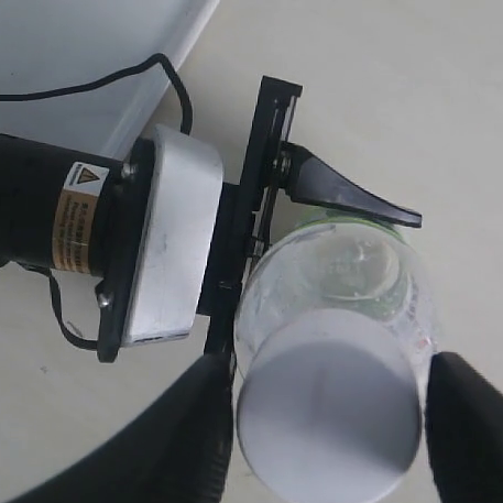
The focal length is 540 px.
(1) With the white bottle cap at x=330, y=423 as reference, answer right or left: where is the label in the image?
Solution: left
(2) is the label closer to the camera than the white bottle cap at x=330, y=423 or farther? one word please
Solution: farther
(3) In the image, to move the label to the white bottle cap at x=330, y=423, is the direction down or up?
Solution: down
